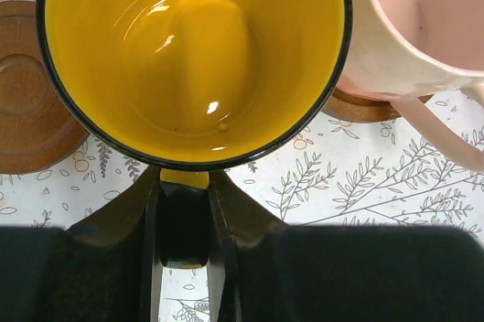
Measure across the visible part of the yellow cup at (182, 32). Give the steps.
Actual size ≈ 8.6 cm
Edges: (38, 32), (349, 32)
Size in pixels = 349 − 38 = 311 px
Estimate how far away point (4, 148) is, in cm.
21.5
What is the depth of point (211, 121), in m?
0.153
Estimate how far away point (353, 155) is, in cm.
22.6
